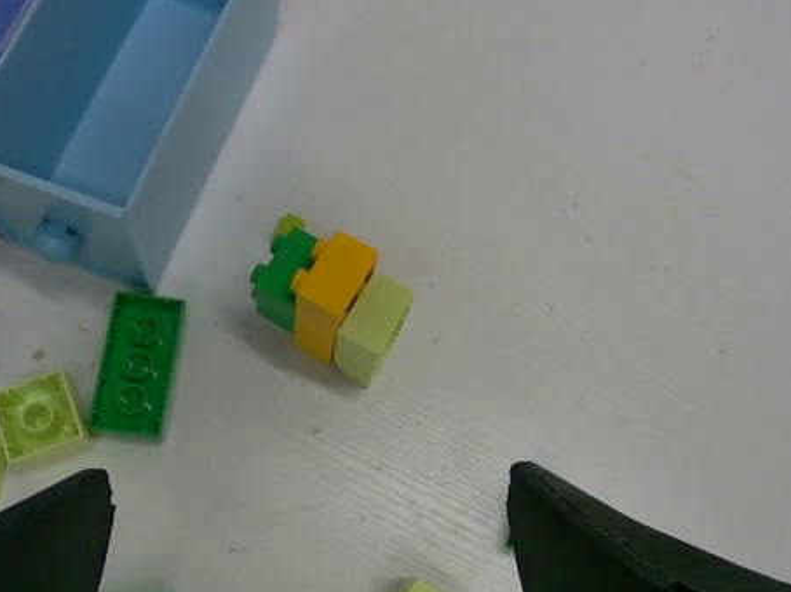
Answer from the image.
To slide the light blue bin at (94, 129) away from the centre of the photo, which side of it should I push, right or left?
A: right B: left
Answer: A: right
Would a gripper nudging the light blue bin at (94, 129) straight to the image's vertical midline push it left or right?
A: right B: left
Answer: A: right
